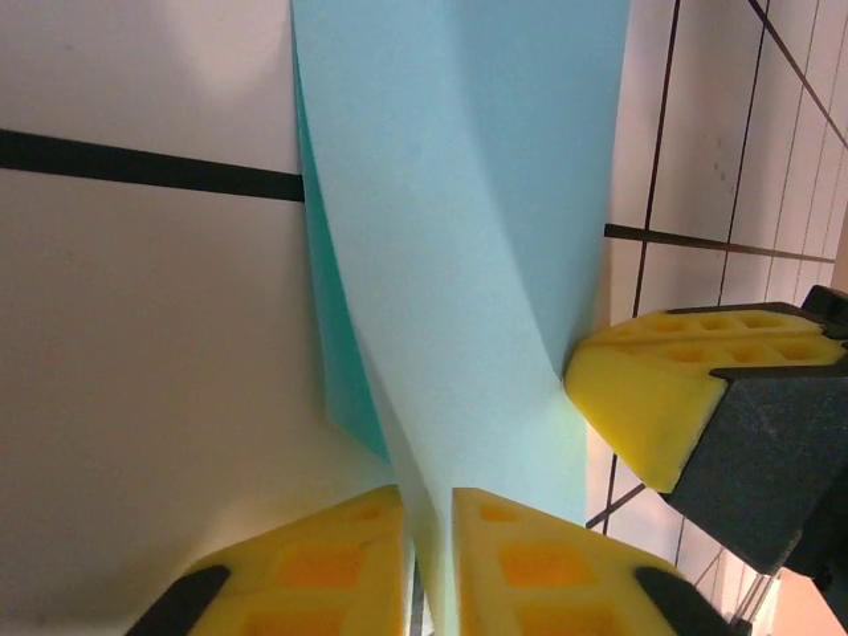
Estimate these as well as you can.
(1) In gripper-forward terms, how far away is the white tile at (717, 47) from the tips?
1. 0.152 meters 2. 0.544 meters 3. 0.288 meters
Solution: 1
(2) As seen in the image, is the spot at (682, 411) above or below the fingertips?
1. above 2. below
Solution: 1
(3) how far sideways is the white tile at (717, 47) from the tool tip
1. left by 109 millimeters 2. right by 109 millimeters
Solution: 2
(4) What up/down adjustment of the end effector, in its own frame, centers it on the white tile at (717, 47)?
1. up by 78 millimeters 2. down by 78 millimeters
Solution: 1
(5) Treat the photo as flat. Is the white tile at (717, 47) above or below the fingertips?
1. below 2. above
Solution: 2
